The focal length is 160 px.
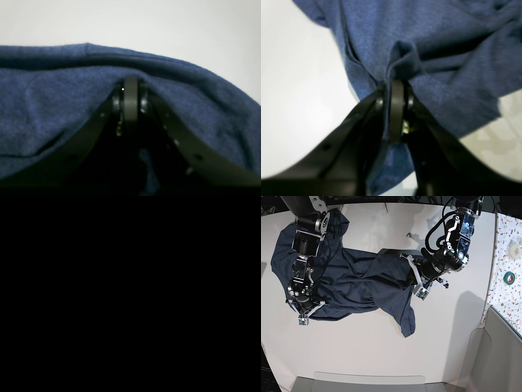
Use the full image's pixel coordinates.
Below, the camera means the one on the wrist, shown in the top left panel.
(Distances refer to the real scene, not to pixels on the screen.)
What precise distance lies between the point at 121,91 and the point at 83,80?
0.089ft

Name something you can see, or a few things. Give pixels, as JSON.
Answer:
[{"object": "folded hem", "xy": [42, 59]}]

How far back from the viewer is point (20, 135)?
0.343 ft

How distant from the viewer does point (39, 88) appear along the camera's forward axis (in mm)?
108

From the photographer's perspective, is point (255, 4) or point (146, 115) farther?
point (255, 4)

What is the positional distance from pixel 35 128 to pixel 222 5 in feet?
0.535

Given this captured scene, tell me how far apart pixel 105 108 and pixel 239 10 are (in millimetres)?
133

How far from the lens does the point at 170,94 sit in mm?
108

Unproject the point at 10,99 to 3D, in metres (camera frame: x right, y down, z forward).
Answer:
(-0.074, 0.001, 0.108)

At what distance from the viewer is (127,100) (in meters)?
0.095

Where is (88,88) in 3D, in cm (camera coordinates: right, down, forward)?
(-2.7, -0.6, 10.9)

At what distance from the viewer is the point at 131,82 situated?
0.100m

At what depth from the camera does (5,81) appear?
110mm

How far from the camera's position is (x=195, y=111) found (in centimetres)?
10.7

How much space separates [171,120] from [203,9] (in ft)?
0.336

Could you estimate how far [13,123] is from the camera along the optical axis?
10.6cm
